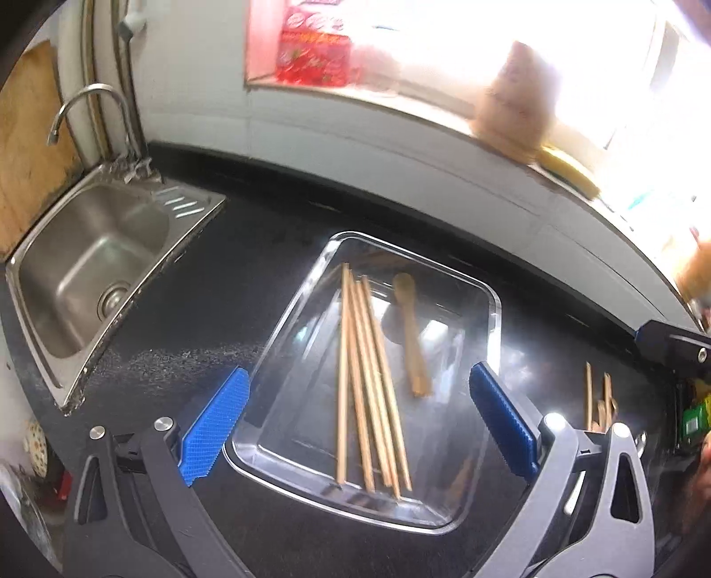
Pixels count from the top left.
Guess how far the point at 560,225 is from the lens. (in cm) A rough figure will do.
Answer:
29 cm
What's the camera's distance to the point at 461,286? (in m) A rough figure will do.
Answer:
0.31 m
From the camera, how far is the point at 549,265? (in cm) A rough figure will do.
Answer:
34 cm
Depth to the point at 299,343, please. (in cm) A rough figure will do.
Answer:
27 cm
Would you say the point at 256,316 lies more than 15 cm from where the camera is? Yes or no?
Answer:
Yes
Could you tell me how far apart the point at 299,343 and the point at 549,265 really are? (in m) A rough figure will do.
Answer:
0.37 m
